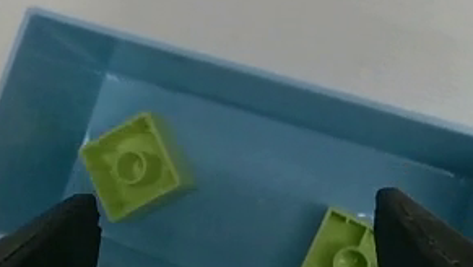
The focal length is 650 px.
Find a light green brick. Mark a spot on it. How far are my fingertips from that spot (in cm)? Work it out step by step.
Where the fingertips would meet: pixel (235, 206), depth ≈ 14.9 cm
Light green brick: pixel (134, 163), depth ≈ 24.8 cm
Ahead = object depth − fingertip depth = 24.8 − 14.9 = 9.9 cm
Right of the fingertips ≈ -4.3 cm
Down from the fingertips ≈ -0.4 cm
Distance = √(ahead² + right² + down²) = √(9.9² + (-4.3)² + (-0.4)²) = 10.8 cm
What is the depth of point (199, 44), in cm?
27.7
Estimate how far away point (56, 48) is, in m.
0.23
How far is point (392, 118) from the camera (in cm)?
19.8
